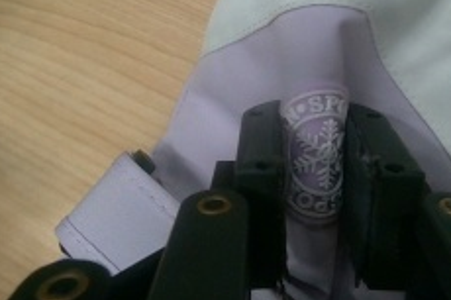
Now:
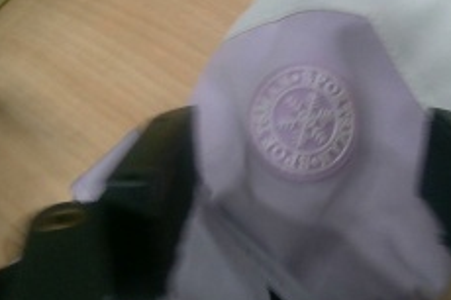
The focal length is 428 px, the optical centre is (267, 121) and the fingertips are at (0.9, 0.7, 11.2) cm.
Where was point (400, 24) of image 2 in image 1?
[401, 12]
